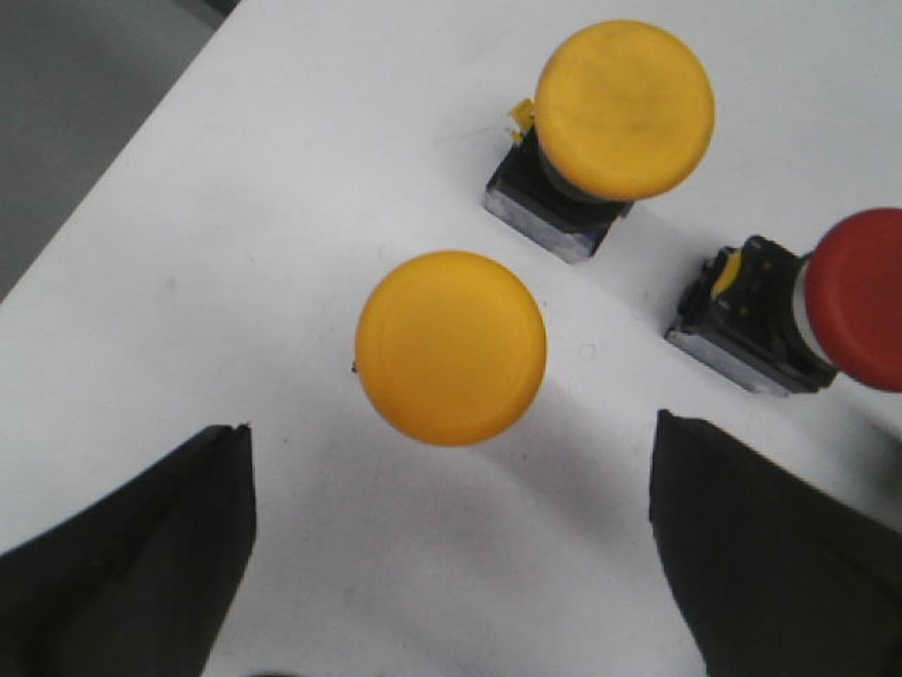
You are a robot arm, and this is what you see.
Could you tell me the width of the yellow button at column 448, row 330 (mm)? No need to be exact. Answer in JSON.
Answer:
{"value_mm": 37}
What's the range from the camera to the red button at column 853, row 282 (mm)? No need to be exact. Answer in JSON.
Answer:
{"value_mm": 144}
Estimate depth: the yellow button at column 448, row 330. Measure in mm. No need to be exact. Answer in JSON.
Answer:
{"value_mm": 135}
